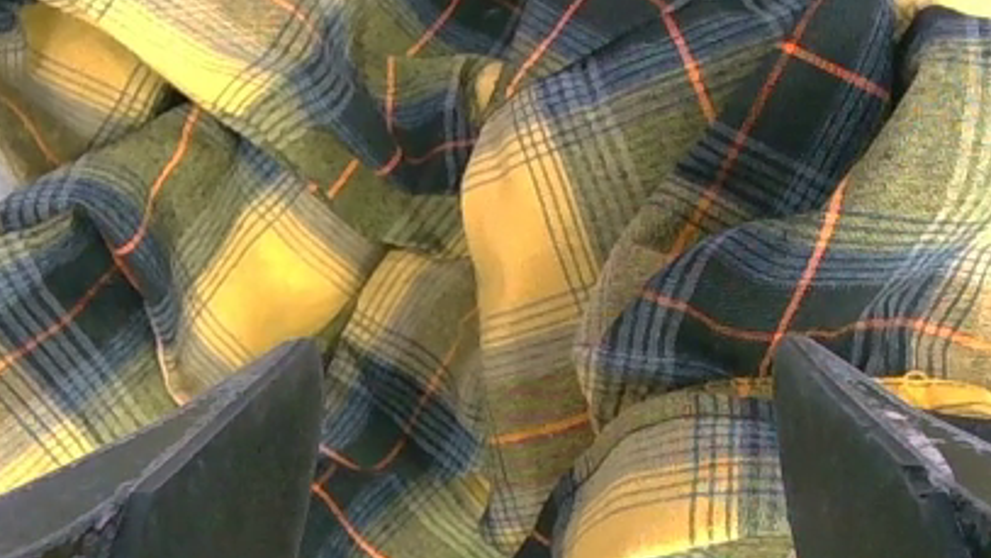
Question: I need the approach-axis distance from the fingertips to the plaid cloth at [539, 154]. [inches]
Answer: 3.6

